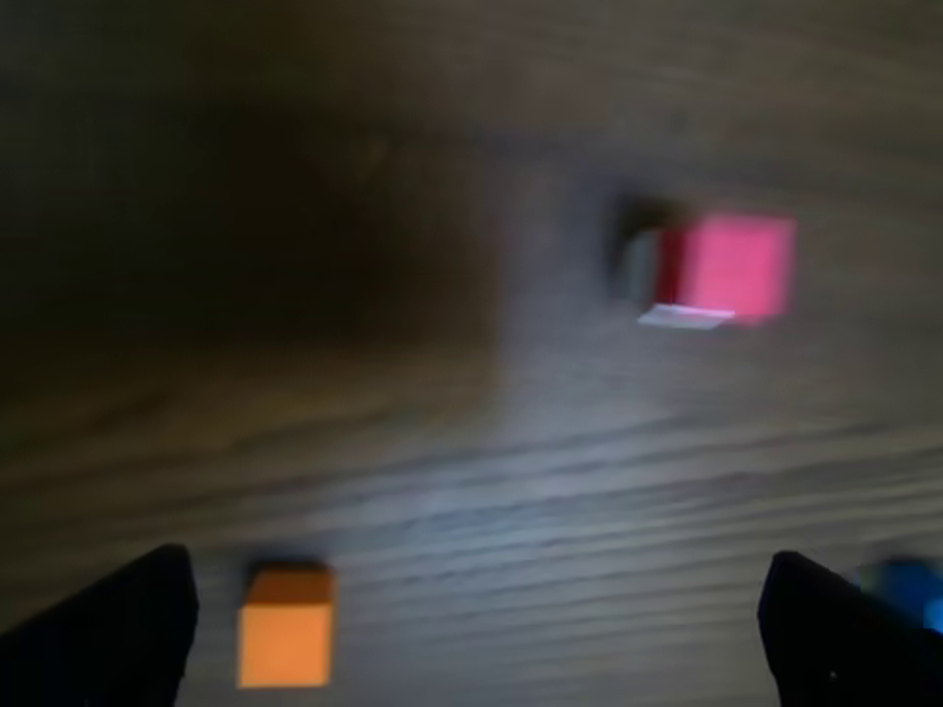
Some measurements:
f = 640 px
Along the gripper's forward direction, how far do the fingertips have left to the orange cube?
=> Approx. 6.1 cm
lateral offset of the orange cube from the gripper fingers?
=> Left: 5.5 cm
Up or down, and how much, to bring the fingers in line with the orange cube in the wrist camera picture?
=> Down: 7.3 cm
